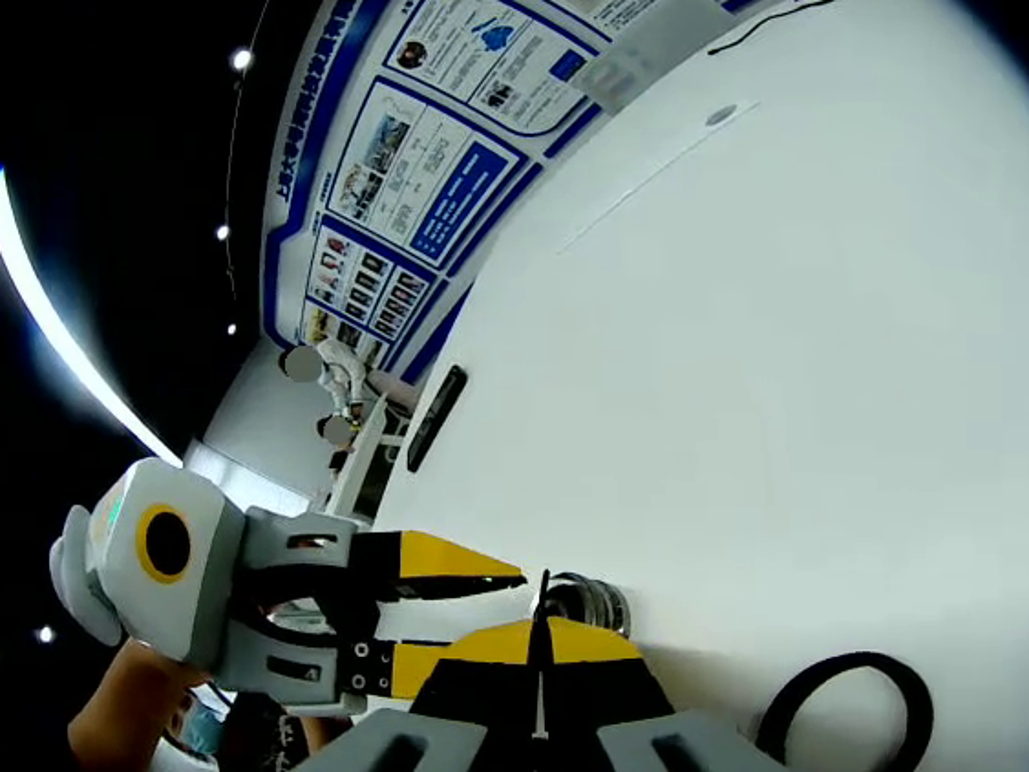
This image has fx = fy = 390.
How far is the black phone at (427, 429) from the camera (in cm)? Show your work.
Physical size ≈ 15.2 cm
Edges: (408, 465), (461, 369)
Size in the image = √((461 − 408)² + (465 − 369)²) = 110 px
Depth = focal length × physical size ÷ size in the image = 390 × 15.2 ÷ 110 = 53.9 cm
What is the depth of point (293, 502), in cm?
353.1
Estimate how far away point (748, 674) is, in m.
0.08
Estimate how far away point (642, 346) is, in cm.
20.3
